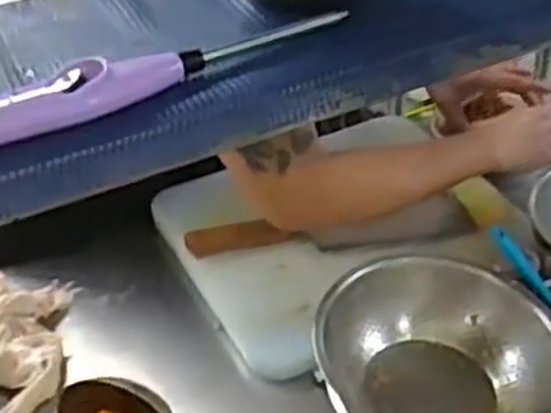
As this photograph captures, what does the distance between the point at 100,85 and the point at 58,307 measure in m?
0.511

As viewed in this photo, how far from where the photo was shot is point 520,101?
113.2cm

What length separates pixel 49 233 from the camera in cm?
105.3

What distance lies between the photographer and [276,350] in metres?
0.907

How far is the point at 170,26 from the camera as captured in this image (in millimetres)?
622

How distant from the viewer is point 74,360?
0.935 m

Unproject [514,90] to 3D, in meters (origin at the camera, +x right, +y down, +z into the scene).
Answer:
(0.308, -0.148, 1.130)

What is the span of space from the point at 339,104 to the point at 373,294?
0.298m

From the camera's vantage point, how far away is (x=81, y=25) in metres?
0.628

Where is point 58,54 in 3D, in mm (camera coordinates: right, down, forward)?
(-148, -103, 599)

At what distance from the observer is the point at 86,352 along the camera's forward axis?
0.946m

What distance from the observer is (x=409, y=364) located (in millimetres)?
842

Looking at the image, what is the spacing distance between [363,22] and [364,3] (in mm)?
15

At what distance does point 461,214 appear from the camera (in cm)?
105.5

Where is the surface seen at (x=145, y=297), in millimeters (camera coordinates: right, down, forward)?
(-151, 106, 1014)

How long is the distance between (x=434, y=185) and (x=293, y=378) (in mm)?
281

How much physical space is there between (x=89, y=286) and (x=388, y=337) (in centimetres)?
38.2

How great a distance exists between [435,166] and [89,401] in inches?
18.20
